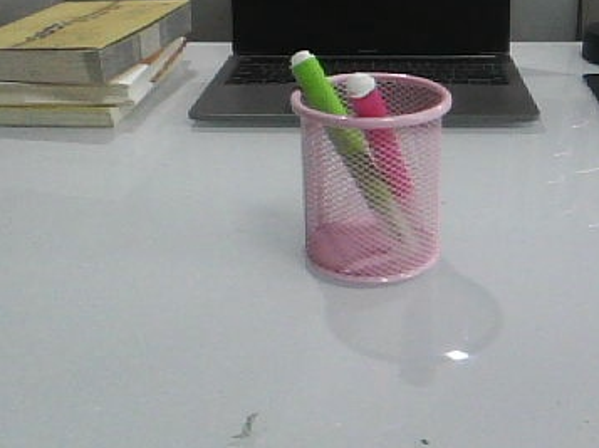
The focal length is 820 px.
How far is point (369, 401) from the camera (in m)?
0.37
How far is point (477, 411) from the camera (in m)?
0.37
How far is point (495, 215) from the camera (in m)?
0.55
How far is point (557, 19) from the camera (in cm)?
113.5
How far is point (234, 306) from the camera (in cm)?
44.9
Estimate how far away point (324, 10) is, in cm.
88.6
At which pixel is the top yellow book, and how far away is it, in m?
(74, 46), 0.703 m
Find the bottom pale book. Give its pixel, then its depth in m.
(106, 116), 0.706 m
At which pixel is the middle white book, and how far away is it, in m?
(126, 86), 0.714 m
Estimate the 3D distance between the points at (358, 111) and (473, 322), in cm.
12.6
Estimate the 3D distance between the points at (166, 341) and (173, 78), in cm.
48.5
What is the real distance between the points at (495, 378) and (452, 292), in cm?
8.0
